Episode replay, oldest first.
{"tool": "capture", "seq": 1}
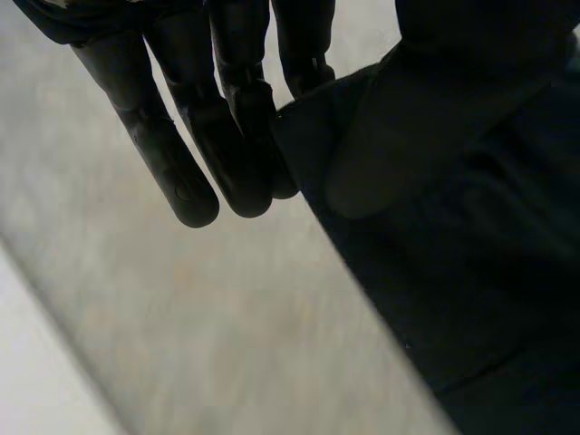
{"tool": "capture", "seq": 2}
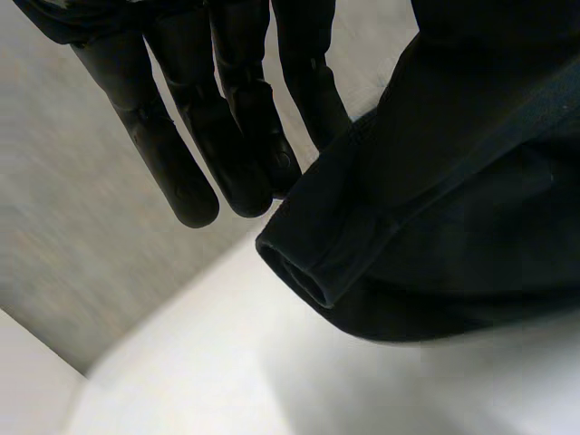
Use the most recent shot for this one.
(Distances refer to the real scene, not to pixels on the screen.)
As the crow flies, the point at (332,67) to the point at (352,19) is 10 centimeters.
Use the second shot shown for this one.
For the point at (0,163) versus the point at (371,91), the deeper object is the point at (371,91).
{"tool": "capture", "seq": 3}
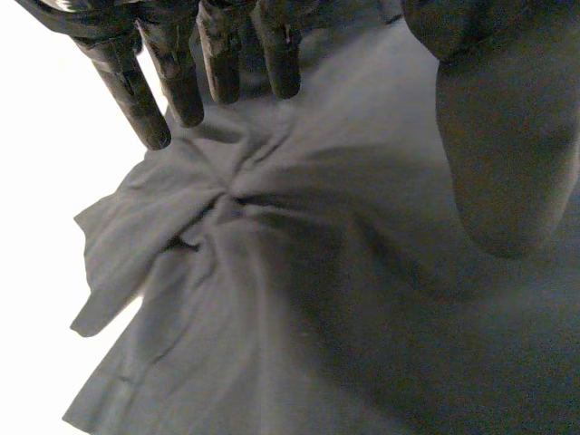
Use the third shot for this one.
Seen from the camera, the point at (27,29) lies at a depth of 61 centimeters.
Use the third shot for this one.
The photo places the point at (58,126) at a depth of 66 centimeters.
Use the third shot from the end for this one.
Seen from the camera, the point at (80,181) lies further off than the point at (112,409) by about 12 centimeters.
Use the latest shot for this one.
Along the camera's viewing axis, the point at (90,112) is 69 centimeters out.
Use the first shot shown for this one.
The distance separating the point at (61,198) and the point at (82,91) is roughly 24 centimeters.
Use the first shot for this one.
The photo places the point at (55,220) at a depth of 68 centimeters.
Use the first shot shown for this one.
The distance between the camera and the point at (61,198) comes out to 69 centimeters.
